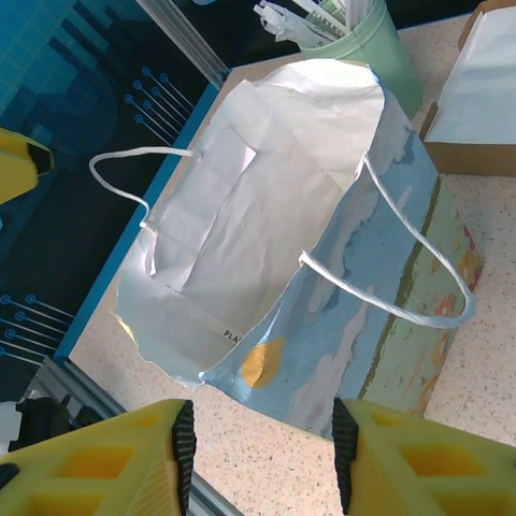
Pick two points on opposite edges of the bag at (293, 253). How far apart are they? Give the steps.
Physical span ≈ 24.2 cm
Endpoints: (133, 336), (437, 179)
Span in the image = √((437 - 133)² + (336 - 179)²) = 342 px
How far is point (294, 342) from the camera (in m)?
0.228
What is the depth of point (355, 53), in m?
0.472
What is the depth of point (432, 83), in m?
0.561
